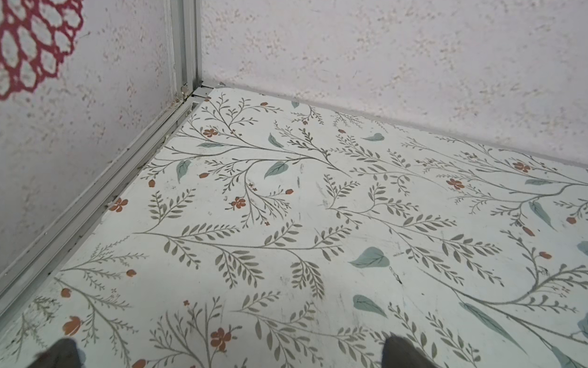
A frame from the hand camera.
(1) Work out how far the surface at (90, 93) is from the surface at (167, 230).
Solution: 17.3 centimetres or so.
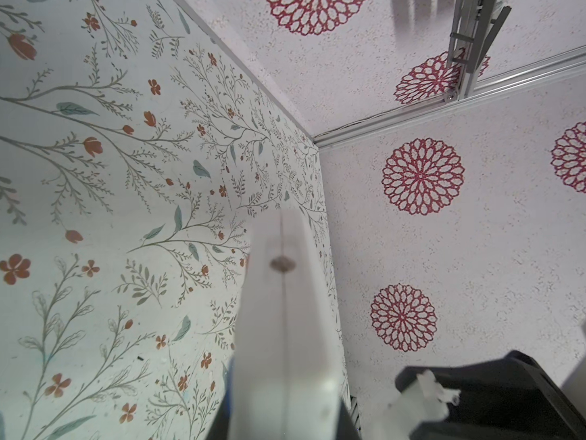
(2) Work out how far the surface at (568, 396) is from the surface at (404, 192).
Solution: 67.1 centimetres or so.
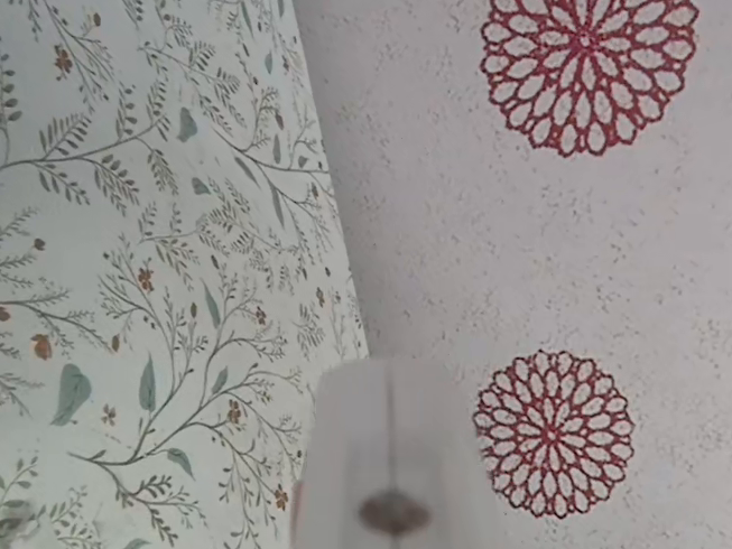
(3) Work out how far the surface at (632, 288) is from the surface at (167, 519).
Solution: 53.7 centimetres or so.
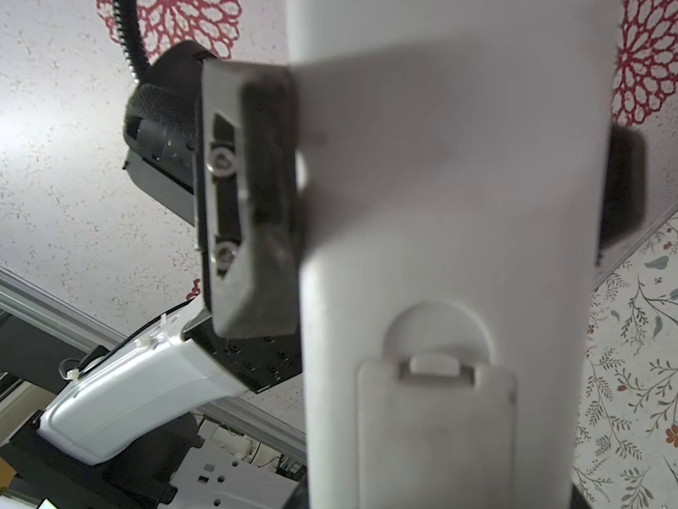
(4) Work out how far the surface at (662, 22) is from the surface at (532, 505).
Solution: 63.2 centimetres or so.
